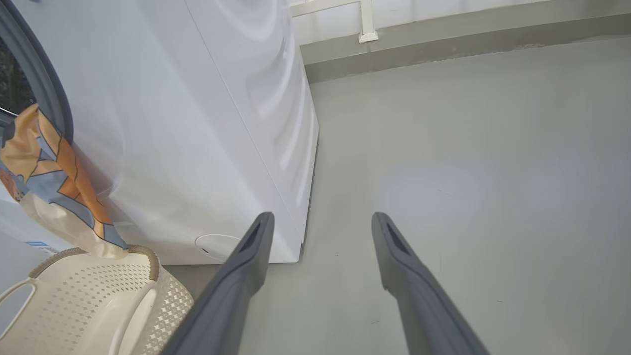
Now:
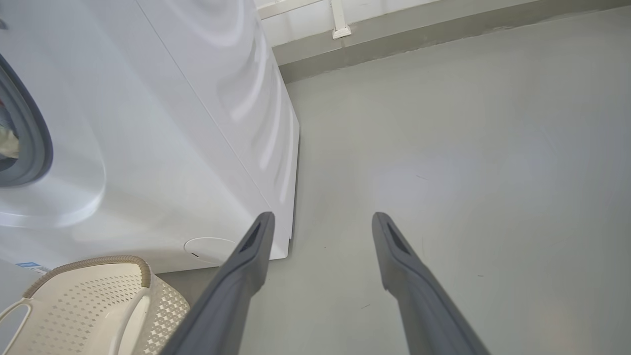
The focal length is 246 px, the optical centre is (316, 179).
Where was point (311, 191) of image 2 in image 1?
[327, 196]
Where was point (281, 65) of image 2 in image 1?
[306, 65]
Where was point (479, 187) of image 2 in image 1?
[505, 208]
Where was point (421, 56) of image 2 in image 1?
[448, 67]
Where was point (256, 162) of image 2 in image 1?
[277, 162]
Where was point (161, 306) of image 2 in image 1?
[166, 301]
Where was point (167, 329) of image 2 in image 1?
[170, 325]
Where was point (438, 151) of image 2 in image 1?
[462, 166]
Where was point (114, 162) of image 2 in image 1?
[135, 149]
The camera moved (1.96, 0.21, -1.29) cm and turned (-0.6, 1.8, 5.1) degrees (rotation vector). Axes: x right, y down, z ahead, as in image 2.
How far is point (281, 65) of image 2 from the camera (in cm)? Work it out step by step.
Match in image 1: (306, 65)
Lens distortion: small
With the camera's turn undone = (306, 65) rotated by (0.6, -1.8, -5.1) degrees = (288, 63)
Disparity in x = 288 - 281 = 7 px, too small to triangulate
Estimated depth ≈ 84.7 cm
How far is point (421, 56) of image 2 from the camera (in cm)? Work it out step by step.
Match in image 1: (448, 67)
Lens distortion: small
With the camera's turn undone = (448, 67) rotated by (0.6, -1.8, -5.1) degrees = (428, 55)
Disparity in x = 428 - 421 = 7 px, too small to triangulate
Estimated depth ≈ 75.9 cm
